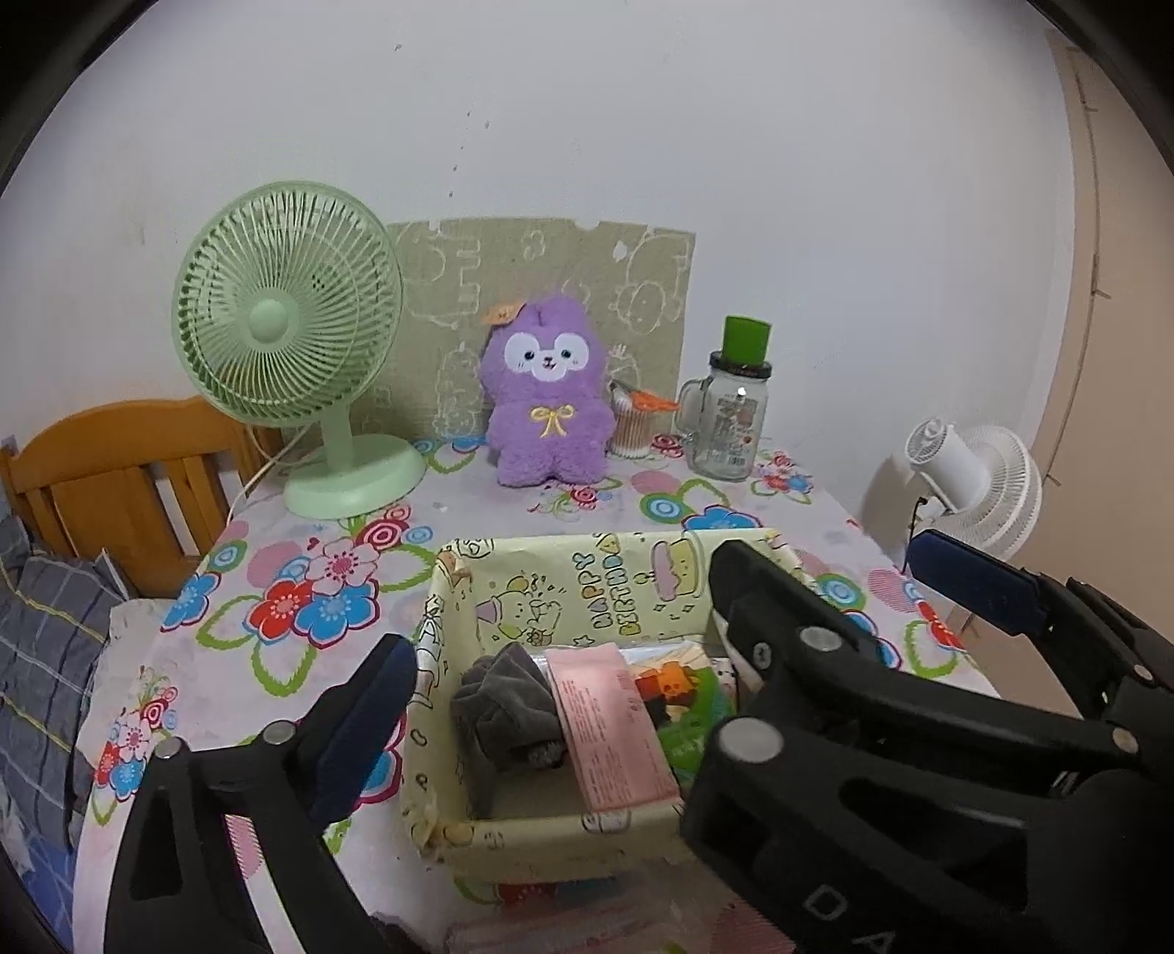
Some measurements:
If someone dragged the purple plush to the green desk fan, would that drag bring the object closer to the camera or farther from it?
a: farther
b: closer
b
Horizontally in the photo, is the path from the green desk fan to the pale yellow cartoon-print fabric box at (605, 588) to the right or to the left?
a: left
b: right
b
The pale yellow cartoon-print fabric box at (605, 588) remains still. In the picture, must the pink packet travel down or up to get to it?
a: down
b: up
b
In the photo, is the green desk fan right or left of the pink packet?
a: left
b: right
a
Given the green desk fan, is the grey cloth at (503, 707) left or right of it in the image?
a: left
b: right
b
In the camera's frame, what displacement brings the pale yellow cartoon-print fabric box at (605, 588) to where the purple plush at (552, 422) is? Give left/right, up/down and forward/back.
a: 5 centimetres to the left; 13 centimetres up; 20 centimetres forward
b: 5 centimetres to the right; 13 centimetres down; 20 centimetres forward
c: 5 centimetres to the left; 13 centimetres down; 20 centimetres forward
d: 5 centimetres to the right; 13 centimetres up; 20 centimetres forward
a
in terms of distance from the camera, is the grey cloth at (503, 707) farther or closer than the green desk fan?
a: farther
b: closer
b
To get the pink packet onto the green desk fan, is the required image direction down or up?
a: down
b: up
b
